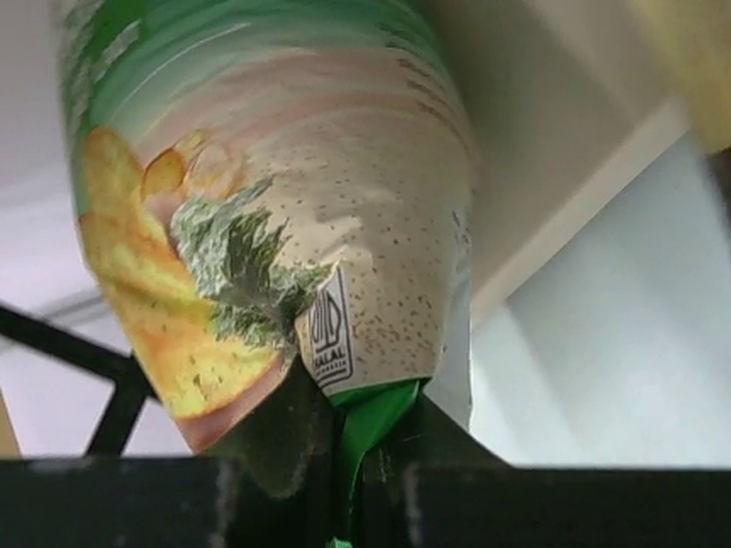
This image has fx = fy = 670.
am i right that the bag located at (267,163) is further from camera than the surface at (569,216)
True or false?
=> False
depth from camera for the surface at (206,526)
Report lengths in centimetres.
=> 3.2cm
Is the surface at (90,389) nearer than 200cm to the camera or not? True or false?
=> True
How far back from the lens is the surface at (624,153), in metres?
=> 0.159m
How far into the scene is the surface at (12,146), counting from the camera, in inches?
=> 20.7in
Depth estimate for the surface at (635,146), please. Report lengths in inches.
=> 6.1in
